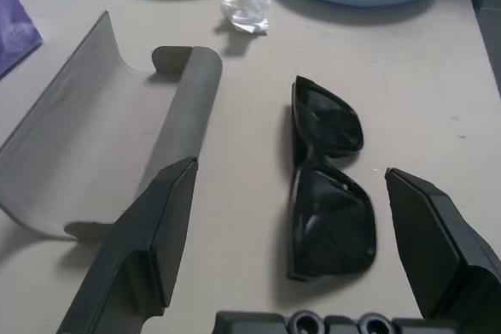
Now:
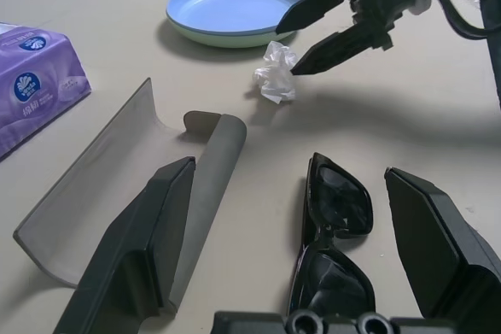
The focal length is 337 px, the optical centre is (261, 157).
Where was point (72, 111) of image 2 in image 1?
[25, 64]
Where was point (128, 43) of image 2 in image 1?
out of view
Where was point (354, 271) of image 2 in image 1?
[351, 185]
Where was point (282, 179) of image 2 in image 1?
[266, 108]
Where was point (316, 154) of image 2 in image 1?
[298, 77]
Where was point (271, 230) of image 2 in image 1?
[261, 158]
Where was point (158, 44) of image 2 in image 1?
out of view
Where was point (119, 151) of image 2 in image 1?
[84, 94]
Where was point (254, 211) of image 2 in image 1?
[241, 142]
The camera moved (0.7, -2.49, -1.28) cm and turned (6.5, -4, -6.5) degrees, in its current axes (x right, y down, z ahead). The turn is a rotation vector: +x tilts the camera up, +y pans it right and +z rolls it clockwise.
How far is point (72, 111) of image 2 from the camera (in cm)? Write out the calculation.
In image 1: (25, 64)
Lens distortion: small
With the camera's turn undone = (25, 64) rotated by (-6.5, 4, 6.5) degrees = (73, 84)
Shift in y = 84 − 111 = -27 px
Pixels from centre = 84 − 157 = -73 px
Depth = (focal length × move down − pixels from centre × move ahead) / shift = (337 × (-2.49) − (-73) × (-1.28)) / (-27) = (-839.13 − 93.44) / (-27) = -932.57 / (-27) = 34.5 cm
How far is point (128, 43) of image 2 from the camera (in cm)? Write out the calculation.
In image 1: out of view, so can't triangulate
Depth by eye ≈ 44.5 cm
